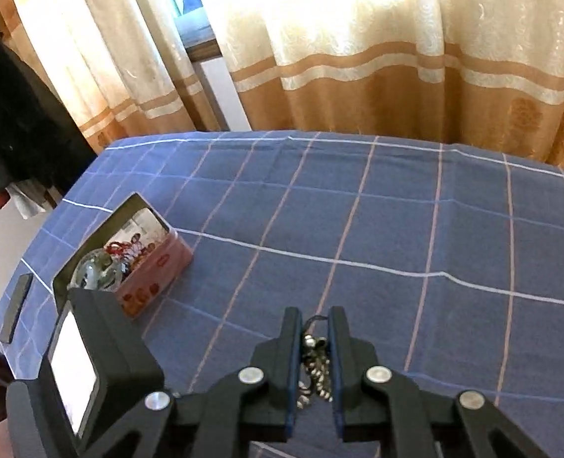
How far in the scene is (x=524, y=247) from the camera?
23.0 centimetres

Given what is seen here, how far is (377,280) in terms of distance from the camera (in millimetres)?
264

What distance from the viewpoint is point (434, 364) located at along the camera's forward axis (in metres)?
0.200

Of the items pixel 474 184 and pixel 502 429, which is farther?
pixel 474 184

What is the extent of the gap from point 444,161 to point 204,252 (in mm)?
309

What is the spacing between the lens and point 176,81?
2.756ft

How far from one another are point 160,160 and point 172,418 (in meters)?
0.541

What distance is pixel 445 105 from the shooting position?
58.5cm

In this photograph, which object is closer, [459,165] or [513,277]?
[513,277]

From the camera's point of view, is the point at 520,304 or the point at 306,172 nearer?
the point at 520,304

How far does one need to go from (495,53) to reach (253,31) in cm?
57.1

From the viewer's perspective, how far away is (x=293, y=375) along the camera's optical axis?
7.8 centimetres

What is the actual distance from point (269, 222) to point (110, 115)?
1108 mm

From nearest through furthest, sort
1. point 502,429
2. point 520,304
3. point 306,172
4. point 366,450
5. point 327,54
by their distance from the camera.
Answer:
point 502,429 → point 366,450 → point 520,304 → point 306,172 → point 327,54

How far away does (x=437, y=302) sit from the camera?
23.0 cm

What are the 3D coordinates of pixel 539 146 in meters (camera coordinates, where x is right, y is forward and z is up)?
(0.568, 0.479, 0.194)

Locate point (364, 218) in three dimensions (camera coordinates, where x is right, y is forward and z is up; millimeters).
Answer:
(87, 314, 12)

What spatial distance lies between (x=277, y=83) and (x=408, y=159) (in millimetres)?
568

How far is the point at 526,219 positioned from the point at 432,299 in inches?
5.87

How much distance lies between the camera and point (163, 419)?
5.9cm

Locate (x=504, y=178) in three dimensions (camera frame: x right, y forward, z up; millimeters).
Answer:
(258, 283, 63)

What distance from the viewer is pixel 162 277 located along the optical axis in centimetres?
33.3

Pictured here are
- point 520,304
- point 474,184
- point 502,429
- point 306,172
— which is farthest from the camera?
point 306,172
